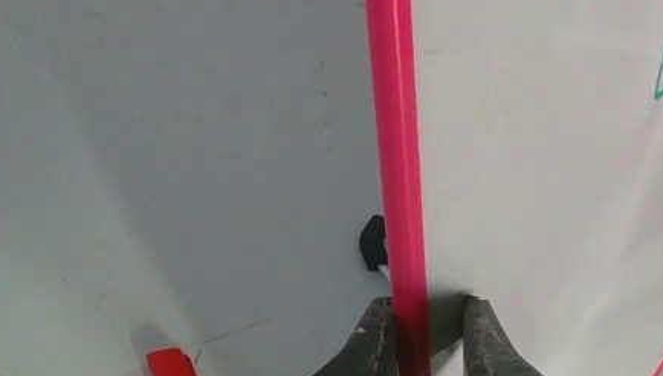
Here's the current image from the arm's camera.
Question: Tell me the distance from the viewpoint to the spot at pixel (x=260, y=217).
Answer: It's 11.2 inches away.

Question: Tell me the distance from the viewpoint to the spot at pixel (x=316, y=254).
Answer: It's 11.4 inches away.

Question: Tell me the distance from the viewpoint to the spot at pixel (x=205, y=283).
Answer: It's 10.3 inches away.

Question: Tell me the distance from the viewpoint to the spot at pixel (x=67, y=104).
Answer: It's 10.6 inches away.

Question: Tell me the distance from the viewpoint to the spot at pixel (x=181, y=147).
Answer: It's 11.2 inches away.

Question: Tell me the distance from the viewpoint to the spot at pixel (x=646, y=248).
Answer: It's 9.0 inches away.

